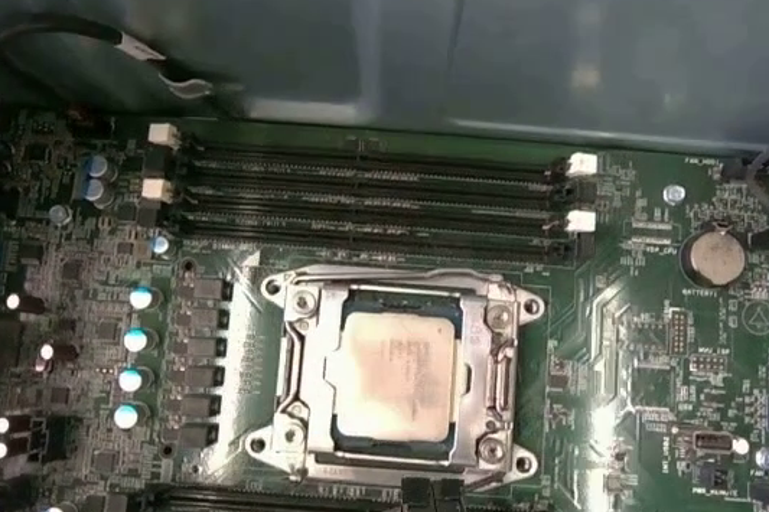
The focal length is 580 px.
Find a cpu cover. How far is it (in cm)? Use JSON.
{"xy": [492, 365], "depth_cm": 19.9}
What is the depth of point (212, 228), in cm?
20.8
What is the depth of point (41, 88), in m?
0.187
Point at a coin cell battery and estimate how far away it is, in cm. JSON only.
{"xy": [713, 256], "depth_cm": 20.5}
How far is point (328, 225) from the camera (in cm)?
21.0
